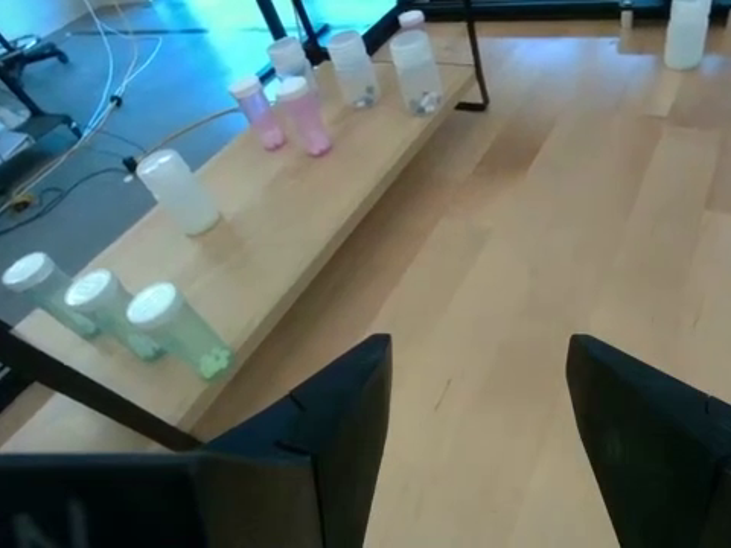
Would turning the camera left reduce the error in centring the small pale bottle seen at (x=160, y=312)?

Yes.

Is the small pale bottle seen at (x=160, y=312) lost if only the left half of the frame is kept?

No.

Would the cap seen at (x=92, y=289) have to move leftward in the picture to reach its centre?

No.

